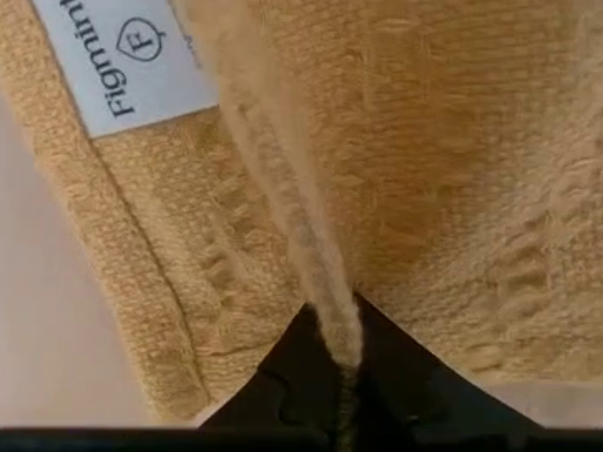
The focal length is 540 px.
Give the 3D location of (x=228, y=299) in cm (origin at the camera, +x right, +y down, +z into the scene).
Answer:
(-1.5, 1.5, 11.1)

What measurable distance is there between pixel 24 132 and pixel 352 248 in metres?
0.066

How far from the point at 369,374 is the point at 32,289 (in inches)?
3.12

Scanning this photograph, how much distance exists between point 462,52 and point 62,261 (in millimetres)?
88

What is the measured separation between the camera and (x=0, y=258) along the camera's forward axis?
11.0 cm

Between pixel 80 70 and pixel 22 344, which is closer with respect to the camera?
pixel 80 70

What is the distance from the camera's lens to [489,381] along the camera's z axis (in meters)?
0.114

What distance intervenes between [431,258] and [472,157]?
21 millimetres

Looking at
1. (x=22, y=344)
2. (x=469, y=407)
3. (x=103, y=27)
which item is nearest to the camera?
(x=469, y=407)

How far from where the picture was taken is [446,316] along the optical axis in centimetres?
10.9

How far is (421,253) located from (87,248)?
6.7cm

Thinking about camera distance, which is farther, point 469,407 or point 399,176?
point 399,176

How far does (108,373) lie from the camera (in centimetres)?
12.4

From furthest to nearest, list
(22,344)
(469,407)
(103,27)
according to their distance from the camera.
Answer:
(22,344)
(103,27)
(469,407)

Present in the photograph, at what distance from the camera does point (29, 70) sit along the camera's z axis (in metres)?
0.093

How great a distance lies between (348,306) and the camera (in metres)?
0.100

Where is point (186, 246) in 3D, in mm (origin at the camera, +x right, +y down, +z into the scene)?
(-23, 4, 107)

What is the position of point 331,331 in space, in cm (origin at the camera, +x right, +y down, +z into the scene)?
(0.5, 1.7, 8.9)

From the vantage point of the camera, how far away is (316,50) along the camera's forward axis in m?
0.096

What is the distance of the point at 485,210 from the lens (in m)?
0.102

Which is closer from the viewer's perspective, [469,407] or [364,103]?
[469,407]

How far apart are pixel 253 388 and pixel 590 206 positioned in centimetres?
7.2

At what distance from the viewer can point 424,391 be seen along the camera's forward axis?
6.8 centimetres
